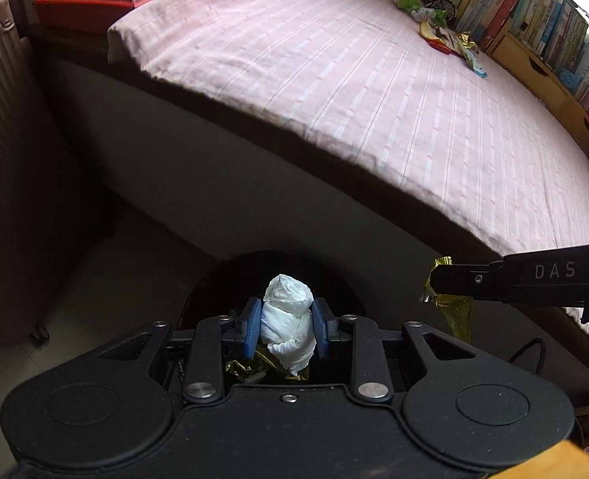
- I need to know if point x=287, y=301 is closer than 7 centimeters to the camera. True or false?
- False
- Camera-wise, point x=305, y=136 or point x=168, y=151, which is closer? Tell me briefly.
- Point x=305, y=136 is closest.
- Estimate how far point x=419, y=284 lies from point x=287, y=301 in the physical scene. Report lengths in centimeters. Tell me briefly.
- That's roughly 33.1 centimeters.
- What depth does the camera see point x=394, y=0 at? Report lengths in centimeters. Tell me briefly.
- The camera is 44.8 centimeters from point x=394, y=0.
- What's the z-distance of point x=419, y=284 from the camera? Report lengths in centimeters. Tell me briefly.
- About 41.5 centimeters.
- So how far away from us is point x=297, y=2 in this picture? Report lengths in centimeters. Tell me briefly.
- It's roughly 33.9 centimeters from the lens.
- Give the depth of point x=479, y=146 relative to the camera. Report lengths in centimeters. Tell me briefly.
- 28.8 centimeters, roughly.
